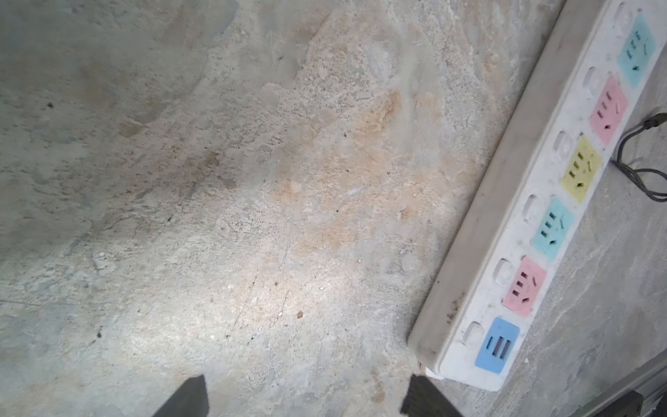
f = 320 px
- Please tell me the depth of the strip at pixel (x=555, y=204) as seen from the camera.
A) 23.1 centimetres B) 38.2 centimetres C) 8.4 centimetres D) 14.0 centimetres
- A)
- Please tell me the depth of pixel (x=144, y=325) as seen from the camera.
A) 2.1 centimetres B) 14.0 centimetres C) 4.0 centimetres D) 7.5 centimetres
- B)
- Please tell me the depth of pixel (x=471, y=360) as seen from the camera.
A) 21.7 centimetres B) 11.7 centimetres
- A)
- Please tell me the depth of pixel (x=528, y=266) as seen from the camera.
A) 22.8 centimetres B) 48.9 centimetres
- A)
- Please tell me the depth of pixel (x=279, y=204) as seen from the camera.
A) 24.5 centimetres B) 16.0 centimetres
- B)
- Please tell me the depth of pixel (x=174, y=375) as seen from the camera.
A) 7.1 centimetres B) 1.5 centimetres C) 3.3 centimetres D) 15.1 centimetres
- D)
